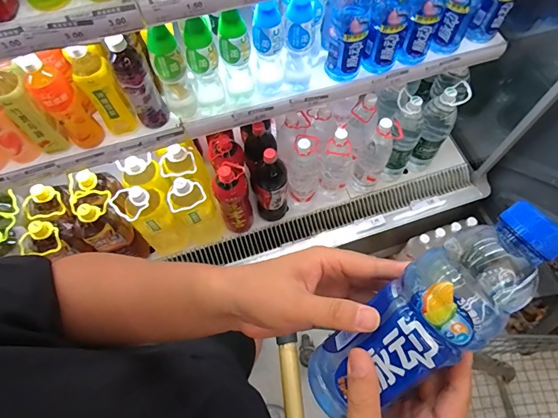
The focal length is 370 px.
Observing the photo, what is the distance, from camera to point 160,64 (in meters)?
0.708

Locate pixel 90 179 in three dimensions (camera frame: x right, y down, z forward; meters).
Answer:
(-0.462, -0.072, 0.930)

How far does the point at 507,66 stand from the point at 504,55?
0.155 feet

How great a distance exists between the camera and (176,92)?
0.795m

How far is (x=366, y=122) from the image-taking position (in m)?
1.045

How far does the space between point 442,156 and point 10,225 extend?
124.5cm

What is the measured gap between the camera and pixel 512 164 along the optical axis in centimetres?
111.2

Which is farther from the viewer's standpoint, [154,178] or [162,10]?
[154,178]

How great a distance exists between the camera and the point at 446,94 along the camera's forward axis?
0.982 meters

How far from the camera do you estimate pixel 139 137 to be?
840 mm

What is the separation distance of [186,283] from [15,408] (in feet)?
0.453

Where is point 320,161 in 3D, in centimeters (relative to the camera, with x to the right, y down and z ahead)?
(11.8, -13.4, 104.1)

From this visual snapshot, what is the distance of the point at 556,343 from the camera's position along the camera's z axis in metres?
1.002

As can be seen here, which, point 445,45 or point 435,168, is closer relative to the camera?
point 445,45

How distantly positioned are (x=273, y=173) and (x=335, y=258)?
0.714m

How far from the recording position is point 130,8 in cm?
57.4

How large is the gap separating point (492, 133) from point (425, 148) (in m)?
0.325

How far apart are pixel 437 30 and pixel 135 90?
70.7 centimetres

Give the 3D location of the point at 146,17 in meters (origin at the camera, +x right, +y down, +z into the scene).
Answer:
(-0.208, -0.302, 0.593)

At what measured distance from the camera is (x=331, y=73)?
926mm

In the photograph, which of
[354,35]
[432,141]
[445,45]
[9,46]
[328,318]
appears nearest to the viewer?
[328,318]

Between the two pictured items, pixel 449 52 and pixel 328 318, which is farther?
pixel 449 52

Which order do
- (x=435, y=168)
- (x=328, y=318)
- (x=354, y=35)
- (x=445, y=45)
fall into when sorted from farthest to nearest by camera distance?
(x=435, y=168)
(x=445, y=45)
(x=354, y=35)
(x=328, y=318)
